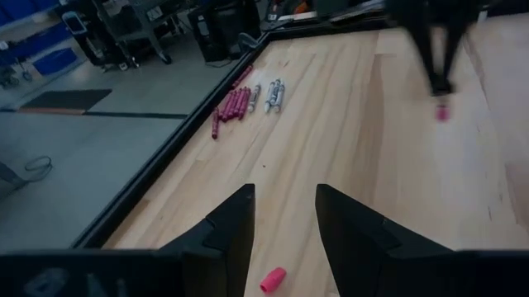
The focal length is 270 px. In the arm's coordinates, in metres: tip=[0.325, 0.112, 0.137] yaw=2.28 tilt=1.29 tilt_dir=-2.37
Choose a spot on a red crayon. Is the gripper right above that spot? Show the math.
Red crayon: at (216, 111)
Where the gripper would land: below the image
Error right in the image ≈ -0.122 m
Error up in the image ≈ 0.322 m
Image right, in the arm's axes = (cos(yaw), sin(yaw)) = (cos(2.28), sin(2.28)) = (-0.651, 0.759)
Image up, in the arm's axes = (-sin(yaw), cos(yaw)) = (-0.759, -0.651)
Move = error right * image right + error up * image up = -0.122 * (-0.651, 0.759) + 0.322 * (-0.759, -0.651) = (-0.165, -0.302) m
New position = tip + move = (0.325, 0.112) + (-0.165, -0.302) = (0.160, -0.190) m
Distance to move = sqrt((-0.165)^2 + (-0.302)^2) = 0.344 m
Lined up (within 0.02 m)? 0.344 >= 0.02, so no
